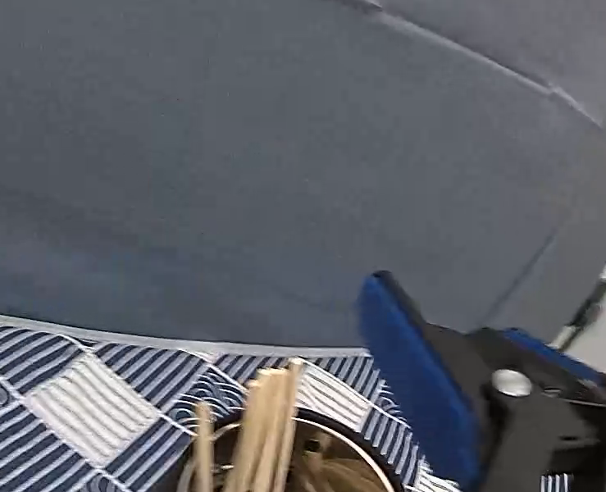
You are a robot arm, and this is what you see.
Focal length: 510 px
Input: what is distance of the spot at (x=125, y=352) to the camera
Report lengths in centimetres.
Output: 39.6 centimetres
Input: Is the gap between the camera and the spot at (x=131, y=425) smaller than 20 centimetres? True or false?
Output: false
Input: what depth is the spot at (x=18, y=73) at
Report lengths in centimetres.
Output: 23.8 centimetres
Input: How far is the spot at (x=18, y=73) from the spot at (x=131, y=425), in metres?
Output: 0.261 metres
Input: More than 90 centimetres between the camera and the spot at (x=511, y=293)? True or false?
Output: false
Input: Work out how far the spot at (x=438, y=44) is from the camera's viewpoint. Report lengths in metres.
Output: 0.331 metres
